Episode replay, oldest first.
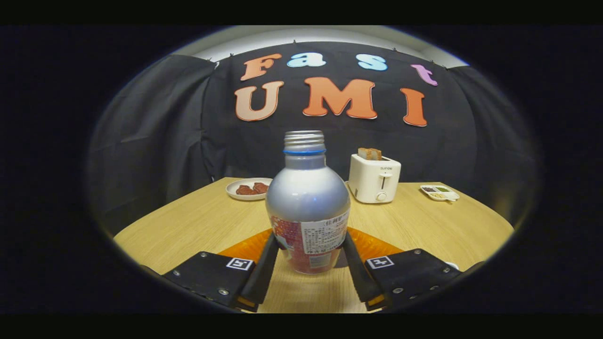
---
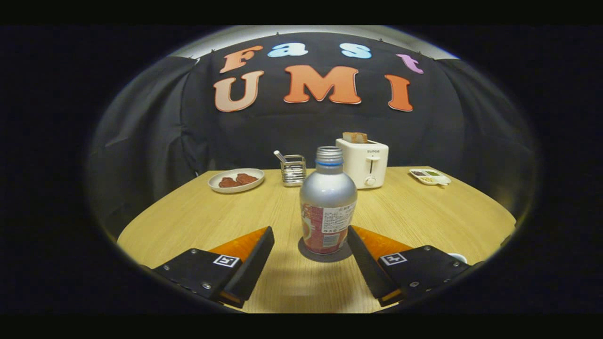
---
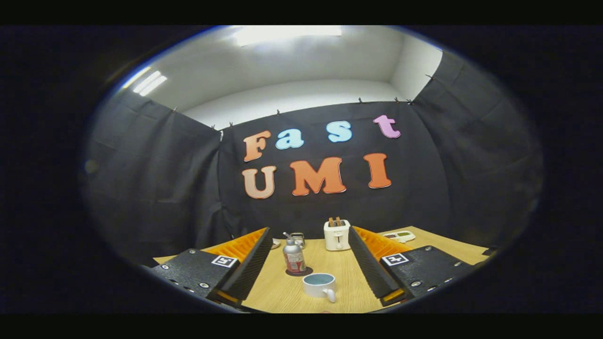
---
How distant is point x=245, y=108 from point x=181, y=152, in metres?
0.967 meters.

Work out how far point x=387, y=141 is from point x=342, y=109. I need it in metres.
0.469 meters.

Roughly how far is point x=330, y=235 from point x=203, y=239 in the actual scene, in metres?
1.076 meters.

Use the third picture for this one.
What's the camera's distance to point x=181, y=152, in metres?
1.008 meters.

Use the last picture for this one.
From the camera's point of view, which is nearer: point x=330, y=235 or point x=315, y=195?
Point x=330, y=235.

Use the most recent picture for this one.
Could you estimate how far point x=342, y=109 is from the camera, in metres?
1.135 meters.

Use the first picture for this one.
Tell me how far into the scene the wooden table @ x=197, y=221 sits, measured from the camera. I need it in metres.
0.328 meters.

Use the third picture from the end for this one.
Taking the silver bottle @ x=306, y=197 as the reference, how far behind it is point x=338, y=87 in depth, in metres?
0.602 meters.

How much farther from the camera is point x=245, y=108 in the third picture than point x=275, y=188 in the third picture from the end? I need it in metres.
1.464 meters.

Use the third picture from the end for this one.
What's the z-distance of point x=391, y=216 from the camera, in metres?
0.366 meters.

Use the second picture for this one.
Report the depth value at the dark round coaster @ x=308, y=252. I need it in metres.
0.231 meters.

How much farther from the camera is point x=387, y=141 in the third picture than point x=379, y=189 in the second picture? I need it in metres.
0.543 meters.

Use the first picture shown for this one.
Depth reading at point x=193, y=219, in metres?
0.335 meters.

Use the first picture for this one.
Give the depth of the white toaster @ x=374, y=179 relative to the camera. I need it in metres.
0.442 meters.

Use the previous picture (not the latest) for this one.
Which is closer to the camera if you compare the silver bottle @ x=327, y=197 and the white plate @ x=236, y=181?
The silver bottle.

